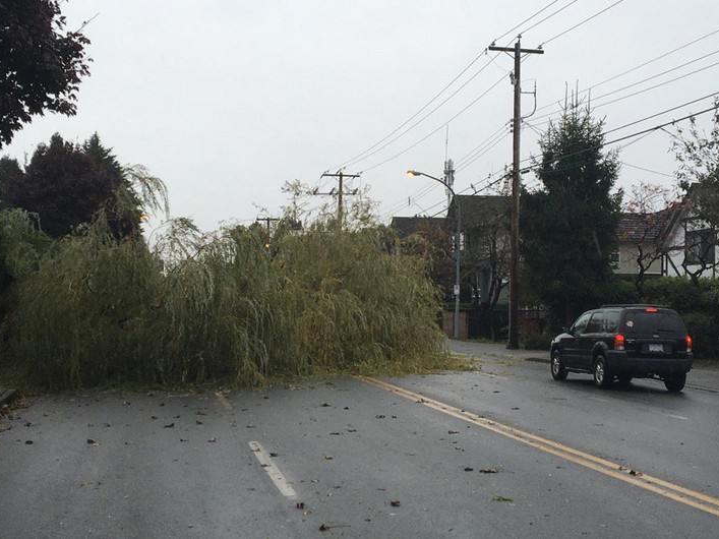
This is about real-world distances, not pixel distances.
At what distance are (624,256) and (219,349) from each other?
40.8m

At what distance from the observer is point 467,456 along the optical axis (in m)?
9.20

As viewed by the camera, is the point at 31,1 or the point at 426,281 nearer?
the point at 31,1

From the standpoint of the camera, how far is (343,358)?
20.4 m

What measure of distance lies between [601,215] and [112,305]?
23.8 m

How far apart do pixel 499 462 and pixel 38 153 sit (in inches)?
1463

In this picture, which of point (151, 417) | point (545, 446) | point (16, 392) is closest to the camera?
point (545, 446)

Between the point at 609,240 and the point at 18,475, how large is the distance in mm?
30465

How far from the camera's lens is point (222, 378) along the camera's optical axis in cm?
1734

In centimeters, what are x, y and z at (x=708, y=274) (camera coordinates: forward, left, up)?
(4409, -1881, -25)

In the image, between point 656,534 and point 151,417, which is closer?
point 656,534

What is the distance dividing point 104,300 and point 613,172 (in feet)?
82.5

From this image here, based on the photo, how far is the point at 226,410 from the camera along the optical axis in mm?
13375

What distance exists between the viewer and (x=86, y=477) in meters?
8.27

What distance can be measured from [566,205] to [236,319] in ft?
70.4

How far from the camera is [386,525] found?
6415mm

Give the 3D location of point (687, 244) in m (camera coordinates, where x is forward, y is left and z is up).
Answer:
(36.64, -14.71, 1.12)

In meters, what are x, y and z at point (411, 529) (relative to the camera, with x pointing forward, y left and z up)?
(6.29, -0.40, -1.98)

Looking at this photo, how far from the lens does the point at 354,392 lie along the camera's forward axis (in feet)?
53.1

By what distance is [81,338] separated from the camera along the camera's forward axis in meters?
16.3

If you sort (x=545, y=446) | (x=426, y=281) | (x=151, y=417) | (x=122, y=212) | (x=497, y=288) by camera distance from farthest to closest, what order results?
(x=497, y=288)
(x=426, y=281)
(x=122, y=212)
(x=151, y=417)
(x=545, y=446)

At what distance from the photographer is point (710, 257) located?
42914mm
